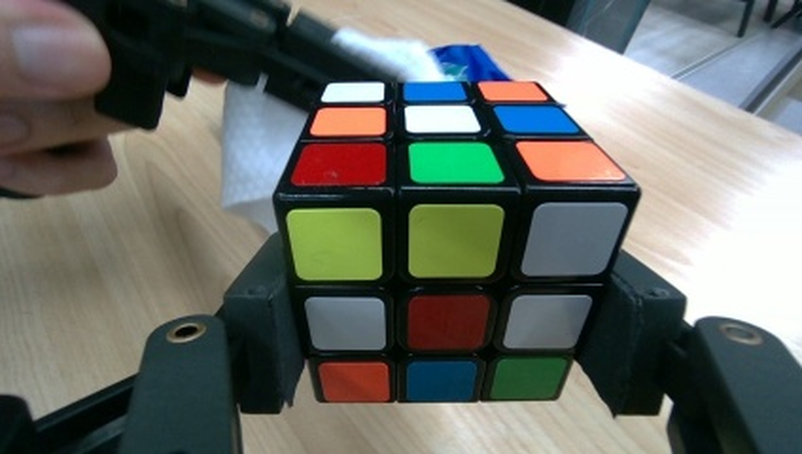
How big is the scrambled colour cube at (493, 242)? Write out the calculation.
True span ≈ 5.7 cm
Edges: (284, 242), (619, 242)
Apparent span = 619 - 284 = 335 px
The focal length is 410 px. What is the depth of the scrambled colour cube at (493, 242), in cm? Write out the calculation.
Distance = focal length · true span / apparent span = 410 · 5.7 / 335 = 7.0 cm
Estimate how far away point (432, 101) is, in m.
0.09
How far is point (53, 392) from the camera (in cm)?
16.3
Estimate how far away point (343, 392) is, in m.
0.09
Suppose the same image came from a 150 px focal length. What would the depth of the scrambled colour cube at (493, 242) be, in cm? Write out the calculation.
Distance = focal length · true span / apparent span = 150 · 5.7 / 335 = 2.6 cm
